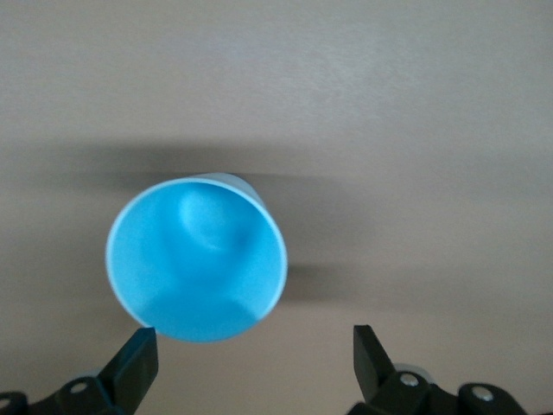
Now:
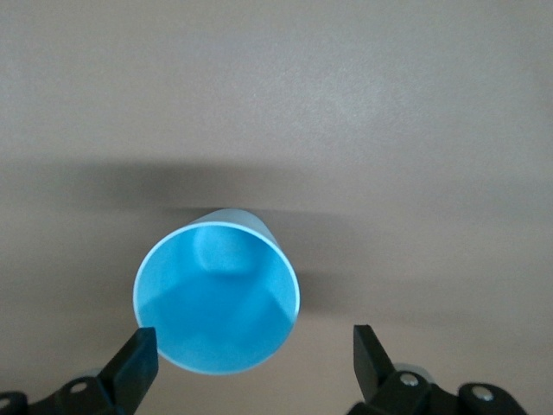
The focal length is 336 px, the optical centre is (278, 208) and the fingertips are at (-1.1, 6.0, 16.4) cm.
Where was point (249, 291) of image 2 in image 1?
[239, 263]
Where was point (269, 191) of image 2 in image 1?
[265, 169]
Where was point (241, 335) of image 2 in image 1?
[227, 303]
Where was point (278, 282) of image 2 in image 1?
[267, 253]
